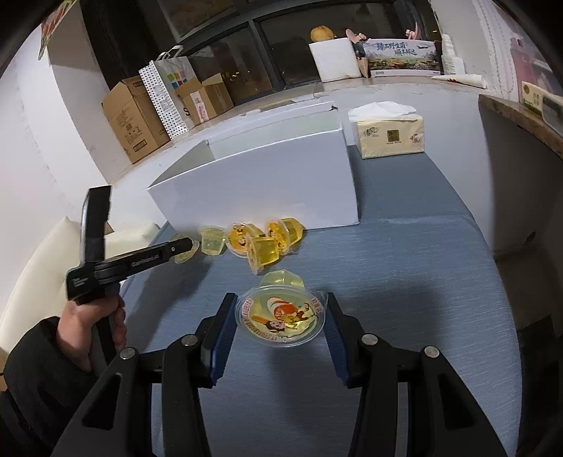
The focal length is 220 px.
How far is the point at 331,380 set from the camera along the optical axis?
0.463 feet

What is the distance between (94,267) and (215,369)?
0.17m

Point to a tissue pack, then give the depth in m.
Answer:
(389, 135), 0.320 m

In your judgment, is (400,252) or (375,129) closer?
(400,252)

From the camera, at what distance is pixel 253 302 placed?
105 millimetres

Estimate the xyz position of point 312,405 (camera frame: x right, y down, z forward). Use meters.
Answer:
(0.027, 0.124, 0.130)

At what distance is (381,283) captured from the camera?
18.7 centimetres

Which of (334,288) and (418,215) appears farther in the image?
(418,215)

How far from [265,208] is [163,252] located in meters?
0.13

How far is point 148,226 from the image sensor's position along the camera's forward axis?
824mm

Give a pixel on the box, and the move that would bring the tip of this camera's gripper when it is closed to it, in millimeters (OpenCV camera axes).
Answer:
(267,183), offset (-12, -103, 106)

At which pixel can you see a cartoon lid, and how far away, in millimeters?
(282, 315), 104 millimeters

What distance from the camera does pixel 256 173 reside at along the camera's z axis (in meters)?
0.23

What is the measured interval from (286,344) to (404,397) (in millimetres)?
104

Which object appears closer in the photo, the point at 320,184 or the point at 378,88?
the point at 320,184

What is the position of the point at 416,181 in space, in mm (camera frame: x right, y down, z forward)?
(215, -95, 275)

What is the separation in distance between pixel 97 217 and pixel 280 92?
904mm

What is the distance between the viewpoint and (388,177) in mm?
303

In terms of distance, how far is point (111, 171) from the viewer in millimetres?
746

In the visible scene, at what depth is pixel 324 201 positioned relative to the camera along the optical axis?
239 mm
